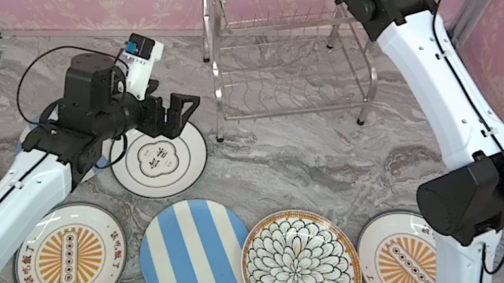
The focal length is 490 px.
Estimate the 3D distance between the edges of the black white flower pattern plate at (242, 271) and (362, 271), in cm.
20.5
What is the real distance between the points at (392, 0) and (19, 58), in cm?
91.1
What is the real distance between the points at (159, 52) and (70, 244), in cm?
41.7
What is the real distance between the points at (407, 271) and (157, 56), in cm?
58.1
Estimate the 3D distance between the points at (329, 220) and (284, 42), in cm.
47.4
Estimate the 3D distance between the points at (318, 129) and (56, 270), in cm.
59.4
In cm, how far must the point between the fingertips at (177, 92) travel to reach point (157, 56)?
10.8
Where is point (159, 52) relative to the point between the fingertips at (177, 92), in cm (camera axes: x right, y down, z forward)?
-2.3, -6.2, -8.6
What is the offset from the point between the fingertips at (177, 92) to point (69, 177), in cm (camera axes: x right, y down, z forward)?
-11.9, 9.6, -23.6
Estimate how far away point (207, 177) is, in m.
0.980
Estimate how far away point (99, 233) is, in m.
0.905
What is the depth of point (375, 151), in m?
1.020
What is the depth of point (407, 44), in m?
0.568
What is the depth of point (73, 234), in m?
0.906
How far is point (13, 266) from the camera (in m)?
0.849
